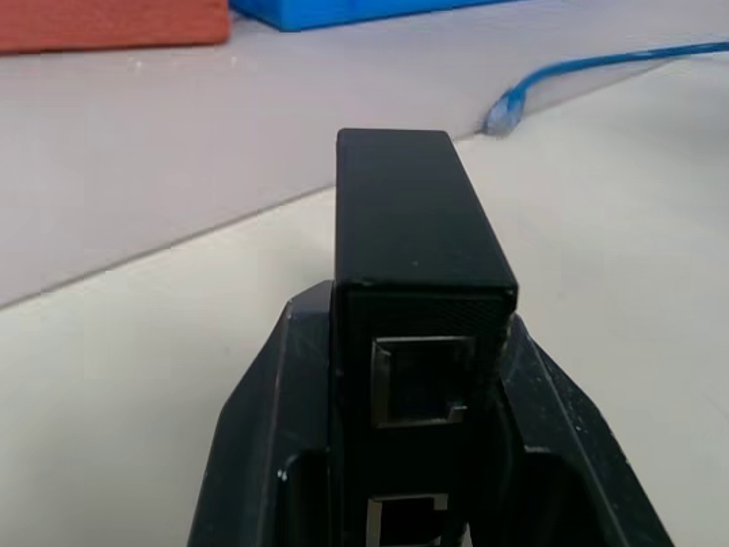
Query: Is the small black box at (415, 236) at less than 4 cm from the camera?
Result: No.
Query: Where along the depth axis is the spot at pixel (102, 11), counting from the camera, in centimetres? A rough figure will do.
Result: 27 cm.
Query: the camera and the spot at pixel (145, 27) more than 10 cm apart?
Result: Yes.
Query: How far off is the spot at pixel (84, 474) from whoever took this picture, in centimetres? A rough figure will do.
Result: 9 cm.
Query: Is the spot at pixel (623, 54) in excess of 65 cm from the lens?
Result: No.
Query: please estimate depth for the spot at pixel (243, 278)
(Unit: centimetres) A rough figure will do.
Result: 14 cm.
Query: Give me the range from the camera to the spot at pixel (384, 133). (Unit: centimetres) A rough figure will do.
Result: 9 cm.
